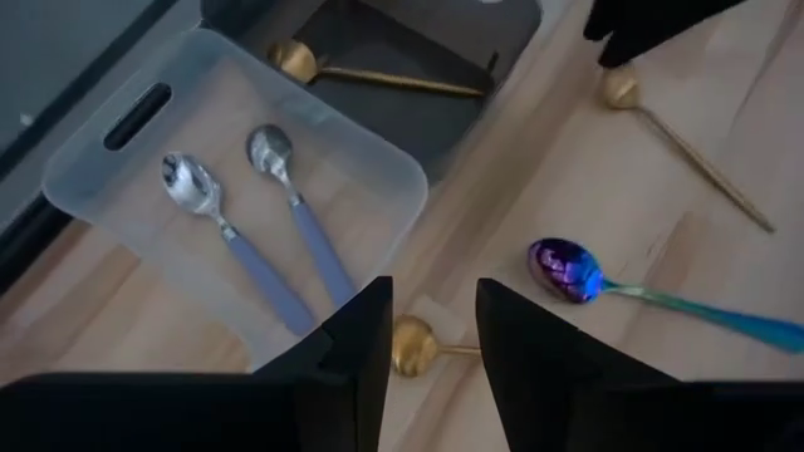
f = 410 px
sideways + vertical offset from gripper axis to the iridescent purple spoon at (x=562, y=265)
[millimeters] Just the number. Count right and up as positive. [94, -59]
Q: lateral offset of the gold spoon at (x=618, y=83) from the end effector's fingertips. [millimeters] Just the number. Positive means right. 158
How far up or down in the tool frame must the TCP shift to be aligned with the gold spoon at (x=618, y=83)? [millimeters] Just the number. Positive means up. 55
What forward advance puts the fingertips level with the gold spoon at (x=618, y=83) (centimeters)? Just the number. 24.3
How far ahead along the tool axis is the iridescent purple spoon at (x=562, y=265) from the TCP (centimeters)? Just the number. 15.0
